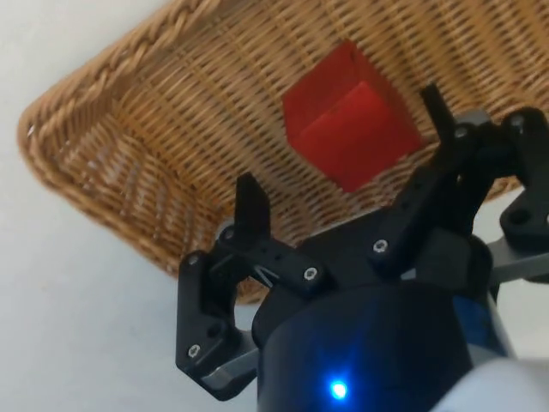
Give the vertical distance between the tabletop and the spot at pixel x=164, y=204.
3.6cm.
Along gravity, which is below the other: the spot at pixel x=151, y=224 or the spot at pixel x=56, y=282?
The spot at pixel x=56, y=282.
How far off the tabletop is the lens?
28.8cm.
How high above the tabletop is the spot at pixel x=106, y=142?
2.9cm.
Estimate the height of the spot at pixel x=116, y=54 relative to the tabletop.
5.2cm.
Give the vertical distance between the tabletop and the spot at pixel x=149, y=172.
2.7cm.
